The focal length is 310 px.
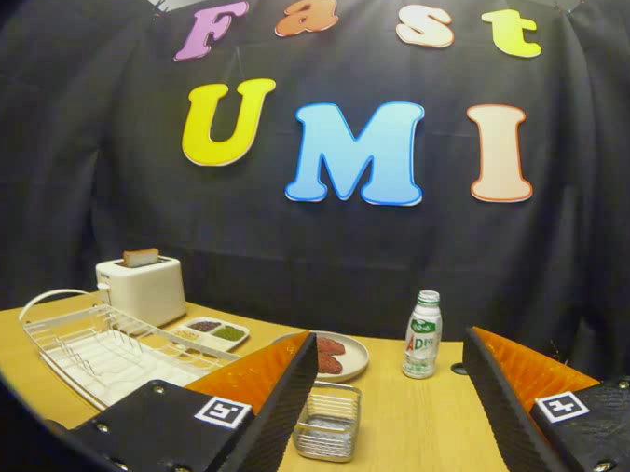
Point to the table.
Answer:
(427,446)

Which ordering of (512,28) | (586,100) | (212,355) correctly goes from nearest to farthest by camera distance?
(212,355) < (586,100) < (512,28)

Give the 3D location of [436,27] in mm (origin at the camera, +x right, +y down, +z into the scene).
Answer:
(319, -724, 658)

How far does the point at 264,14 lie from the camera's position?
2.601ft

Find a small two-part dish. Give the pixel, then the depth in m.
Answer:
[213,330], 0.659 m

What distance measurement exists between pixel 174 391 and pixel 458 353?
24.91 inches

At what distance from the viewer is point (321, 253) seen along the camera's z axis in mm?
750

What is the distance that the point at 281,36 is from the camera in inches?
30.55

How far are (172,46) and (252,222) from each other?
893 millimetres

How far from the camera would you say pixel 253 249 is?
797 millimetres

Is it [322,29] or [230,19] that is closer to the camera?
[322,29]

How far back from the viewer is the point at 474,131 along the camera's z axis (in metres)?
0.64

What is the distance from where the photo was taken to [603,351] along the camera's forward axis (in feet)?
1.45

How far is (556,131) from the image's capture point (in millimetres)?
571

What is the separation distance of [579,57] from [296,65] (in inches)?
35.21

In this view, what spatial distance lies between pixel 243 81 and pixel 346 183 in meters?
0.50

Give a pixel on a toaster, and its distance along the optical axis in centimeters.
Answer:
(141,289), 58.3 centimeters

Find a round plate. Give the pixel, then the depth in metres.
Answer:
(350, 350), 0.600 metres

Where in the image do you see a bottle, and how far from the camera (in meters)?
(421, 334), 0.471 meters

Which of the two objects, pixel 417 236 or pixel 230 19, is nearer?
pixel 417 236

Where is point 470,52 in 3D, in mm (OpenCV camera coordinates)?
(406, -603, 633)

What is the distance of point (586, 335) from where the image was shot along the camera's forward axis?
19.97 inches

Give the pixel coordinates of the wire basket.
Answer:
(327, 423)
